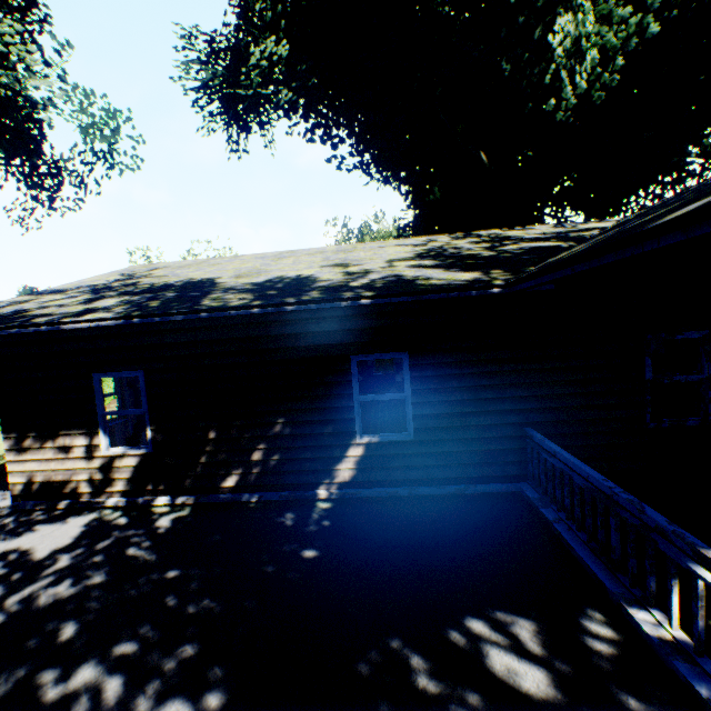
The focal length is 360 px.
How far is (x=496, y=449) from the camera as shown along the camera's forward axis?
6344 millimetres

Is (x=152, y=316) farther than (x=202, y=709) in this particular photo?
Yes

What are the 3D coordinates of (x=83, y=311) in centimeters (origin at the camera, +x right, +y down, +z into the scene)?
(-451, -73, 591)

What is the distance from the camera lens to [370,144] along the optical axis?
56.4ft

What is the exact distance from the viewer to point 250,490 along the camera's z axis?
677cm

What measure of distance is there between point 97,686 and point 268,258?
29.9 feet

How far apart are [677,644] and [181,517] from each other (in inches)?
268

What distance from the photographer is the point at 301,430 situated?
6609 millimetres

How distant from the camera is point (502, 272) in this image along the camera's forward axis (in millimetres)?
5484

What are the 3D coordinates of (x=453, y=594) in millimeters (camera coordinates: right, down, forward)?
(1129, 2749, 4082)

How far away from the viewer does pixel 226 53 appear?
17.6 m

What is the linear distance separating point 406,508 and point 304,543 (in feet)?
6.01

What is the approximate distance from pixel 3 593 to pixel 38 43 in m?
16.2

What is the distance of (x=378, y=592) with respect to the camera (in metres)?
4.21

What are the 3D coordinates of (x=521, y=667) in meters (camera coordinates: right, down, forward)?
(1.48, 2.78, 3.17)

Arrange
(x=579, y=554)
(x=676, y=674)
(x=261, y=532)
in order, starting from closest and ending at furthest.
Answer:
(x=676, y=674), (x=579, y=554), (x=261, y=532)

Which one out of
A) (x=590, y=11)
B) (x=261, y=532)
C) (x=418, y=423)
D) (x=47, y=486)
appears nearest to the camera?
(x=261, y=532)

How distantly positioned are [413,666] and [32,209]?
2455 centimetres

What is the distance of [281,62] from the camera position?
1476 cm

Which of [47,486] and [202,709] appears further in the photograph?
[47,486]

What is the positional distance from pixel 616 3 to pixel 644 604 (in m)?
13.2

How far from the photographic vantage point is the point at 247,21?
1404cm
